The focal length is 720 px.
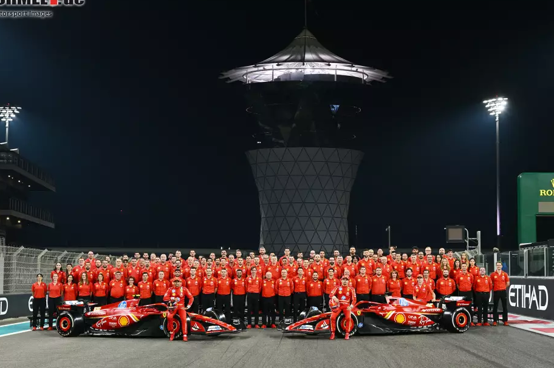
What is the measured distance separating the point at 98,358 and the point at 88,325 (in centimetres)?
553

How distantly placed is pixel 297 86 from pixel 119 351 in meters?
53.1

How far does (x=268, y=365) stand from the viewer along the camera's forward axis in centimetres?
1323

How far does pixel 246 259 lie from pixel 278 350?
346 inches

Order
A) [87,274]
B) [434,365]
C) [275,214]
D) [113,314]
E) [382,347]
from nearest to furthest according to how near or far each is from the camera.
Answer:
[434,365] < [382,347] < [113,314] < [87,274] < [275,214]

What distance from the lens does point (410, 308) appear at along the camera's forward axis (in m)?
19.7

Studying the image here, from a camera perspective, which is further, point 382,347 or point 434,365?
point 382,347

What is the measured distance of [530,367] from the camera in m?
12.7

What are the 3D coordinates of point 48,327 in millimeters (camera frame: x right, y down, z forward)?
(-6986, 4397, 22042)

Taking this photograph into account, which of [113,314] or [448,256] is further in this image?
[448,256]

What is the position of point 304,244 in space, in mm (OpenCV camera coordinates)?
(2817, 6190, 73695)

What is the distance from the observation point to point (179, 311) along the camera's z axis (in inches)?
733

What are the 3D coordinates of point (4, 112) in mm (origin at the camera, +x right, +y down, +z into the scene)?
(-24941, -6563, 65893)

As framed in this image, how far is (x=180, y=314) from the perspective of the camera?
1858 centimetres

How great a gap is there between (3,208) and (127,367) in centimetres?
5064

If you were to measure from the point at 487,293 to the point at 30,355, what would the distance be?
552 inches

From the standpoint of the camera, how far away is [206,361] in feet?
45.4

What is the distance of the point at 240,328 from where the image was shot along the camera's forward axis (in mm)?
19850

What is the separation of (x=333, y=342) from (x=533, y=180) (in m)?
17.1

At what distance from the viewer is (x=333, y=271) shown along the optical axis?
22.1m

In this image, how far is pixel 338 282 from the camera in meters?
21.7

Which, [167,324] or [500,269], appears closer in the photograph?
[167,324]

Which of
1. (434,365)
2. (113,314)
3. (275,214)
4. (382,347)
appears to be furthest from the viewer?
(275,214)
